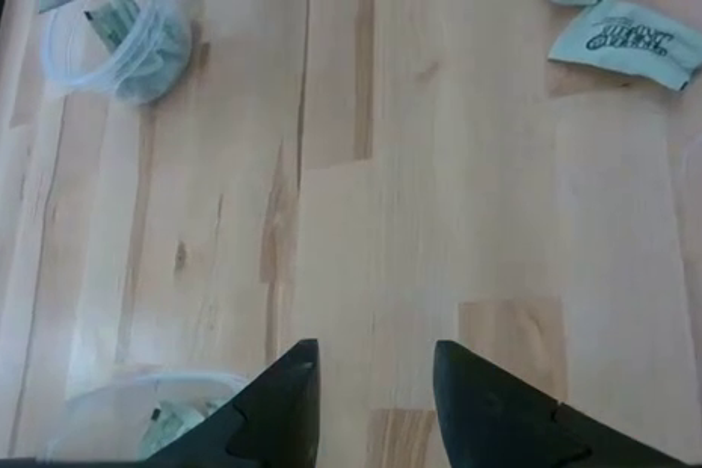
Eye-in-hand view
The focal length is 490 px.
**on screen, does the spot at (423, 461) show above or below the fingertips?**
below

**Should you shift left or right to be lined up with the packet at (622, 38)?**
right

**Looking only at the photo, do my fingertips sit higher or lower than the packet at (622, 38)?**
lower

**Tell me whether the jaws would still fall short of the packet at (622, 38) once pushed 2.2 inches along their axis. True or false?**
true

